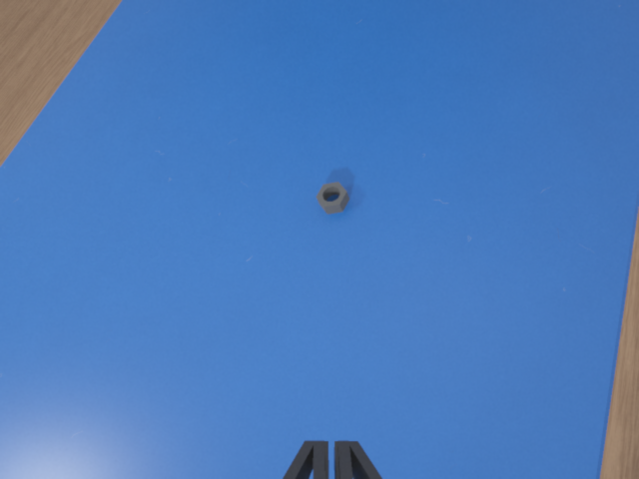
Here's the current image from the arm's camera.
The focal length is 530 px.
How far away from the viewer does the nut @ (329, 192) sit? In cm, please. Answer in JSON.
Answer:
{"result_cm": 37.4}
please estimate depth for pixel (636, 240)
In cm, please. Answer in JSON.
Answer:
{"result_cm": 114.3}
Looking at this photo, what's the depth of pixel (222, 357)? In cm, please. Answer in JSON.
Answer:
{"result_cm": 33.8}
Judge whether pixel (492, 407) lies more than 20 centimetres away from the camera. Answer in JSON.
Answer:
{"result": true}
